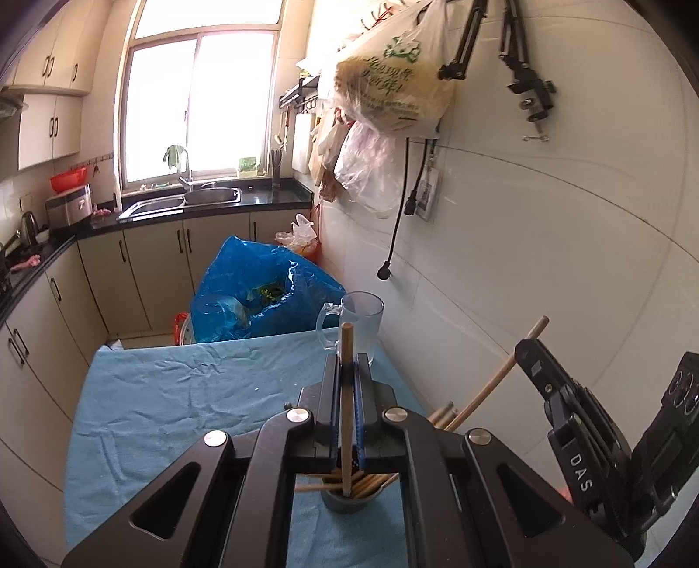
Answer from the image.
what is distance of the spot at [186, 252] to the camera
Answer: About 1.257 m.
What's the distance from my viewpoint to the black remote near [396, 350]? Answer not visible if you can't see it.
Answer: not visible
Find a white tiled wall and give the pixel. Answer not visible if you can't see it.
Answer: [545, 261]
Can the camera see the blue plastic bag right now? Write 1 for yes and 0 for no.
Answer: 1
